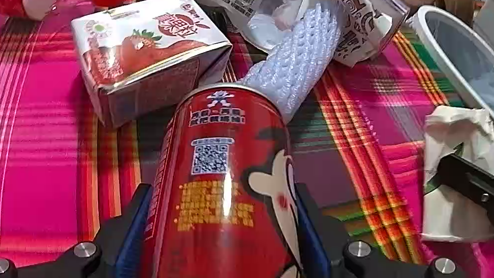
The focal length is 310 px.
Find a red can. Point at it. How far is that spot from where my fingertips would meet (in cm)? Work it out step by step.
Where the fingertips would meet: pixel (223, 191), depth: about 13.1 cm
Red can: pixel (220, 249), depth: about 7.4 cm
Forward = object depth - fingertip depth = 7.4 - 13.1 = -5.7 cm
Right of the fingertips: about -0.1 cm
Down from the fingertips: about 0.1 cm
Distance = sqrt(forward^2 + right^2 + down^2) = sqrt((-5.7)^2 + (-0.1)^2 + 0.1^2) = 5.7 cm
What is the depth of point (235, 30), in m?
0.190
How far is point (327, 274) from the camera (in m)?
0.070
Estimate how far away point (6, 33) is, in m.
0.169
